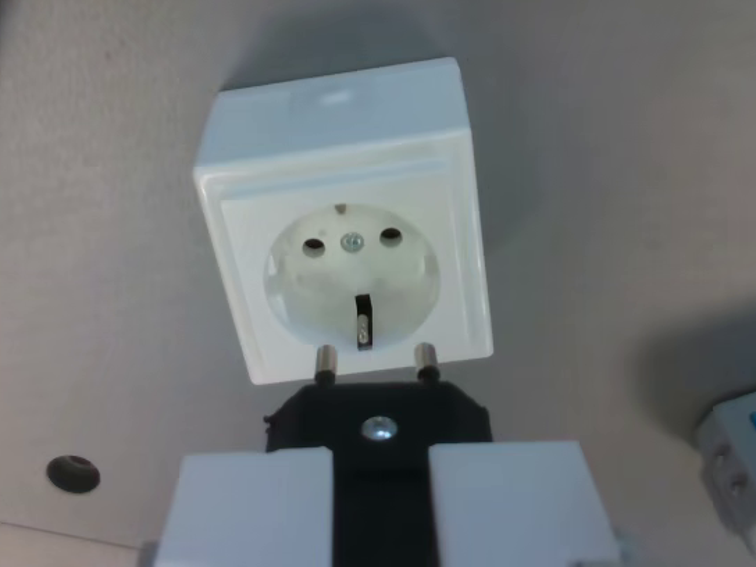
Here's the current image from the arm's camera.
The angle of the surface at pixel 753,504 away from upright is 4°.
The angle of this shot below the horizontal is 58°.
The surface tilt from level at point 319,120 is 87°.
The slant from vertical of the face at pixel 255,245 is 83°.
